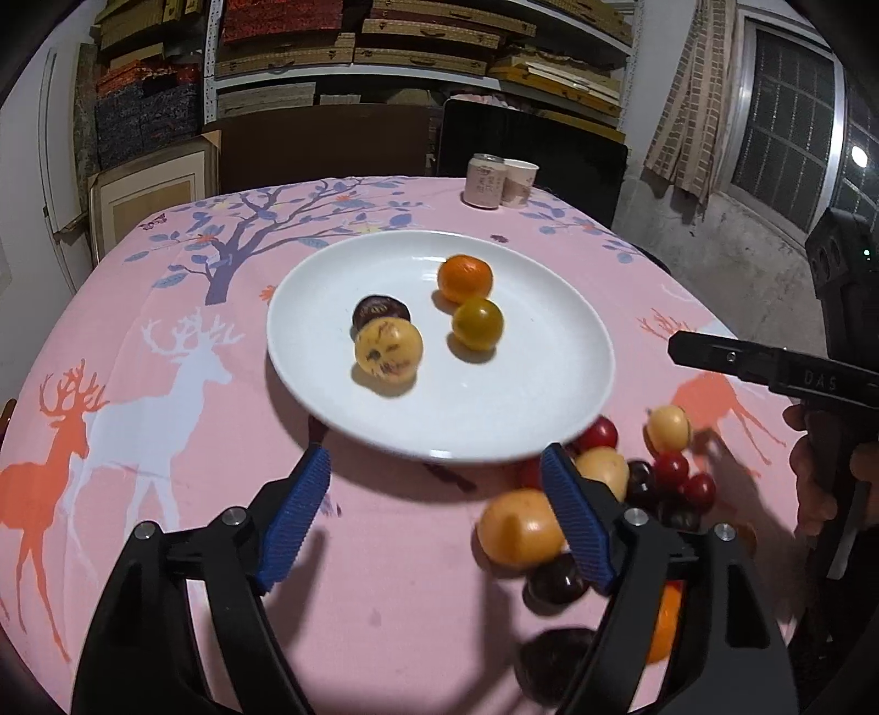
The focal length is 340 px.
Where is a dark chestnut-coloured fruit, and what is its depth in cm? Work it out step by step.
Position in the image: (373, 306)
Edges: (352, 315), (404, 305)
Span in the image = √((404 − 352)² + (315 − 305)²) = 53 px
True span ≈ 3.9 cm
Distance = focal length × true span ÷ span in the image = 340 × 3.9 ÷ 53 = 25.0 cm
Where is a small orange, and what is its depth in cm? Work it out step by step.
Position in the image: (465, 276)
Edges: (438, 283), (491, 271)
Span in the image = √((491 − 438)² + (283 − 271)²) = 54 px
True span ≈ 4.5 cm
Distance = focal length × true span ÷ span in the image = 340 × 4.5 ÷ 54 = 28.3 cm
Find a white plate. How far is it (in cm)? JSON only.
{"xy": [544, 383], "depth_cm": 23.4}
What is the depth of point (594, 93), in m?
1.07
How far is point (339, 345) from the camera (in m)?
0.24
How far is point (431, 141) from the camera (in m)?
1.17
